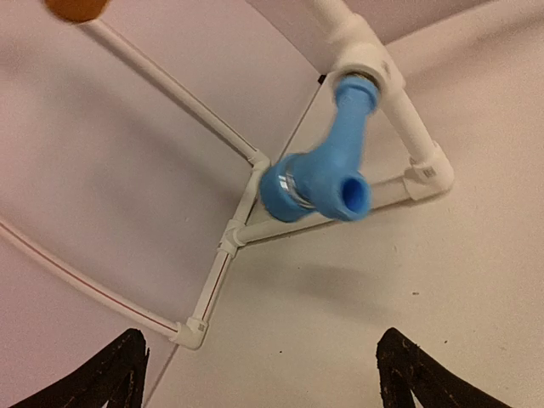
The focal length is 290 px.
the blue tap at (319, 183) lateral side vs the fingertips: Right
remaining stroke from the gripper tips to the blue tap at (319, 183): 2.1 in
